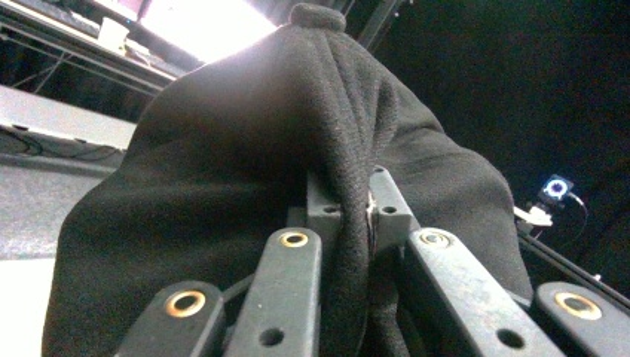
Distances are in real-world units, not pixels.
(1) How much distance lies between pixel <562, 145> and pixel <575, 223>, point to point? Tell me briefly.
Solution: Around 0.35 m.
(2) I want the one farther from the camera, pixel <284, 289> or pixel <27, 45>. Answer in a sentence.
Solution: Pixel <27, 45> is further.
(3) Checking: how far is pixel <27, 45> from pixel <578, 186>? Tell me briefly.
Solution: Around 2.39 m, point to point.
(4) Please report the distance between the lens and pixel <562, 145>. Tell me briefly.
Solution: 1.44 m.
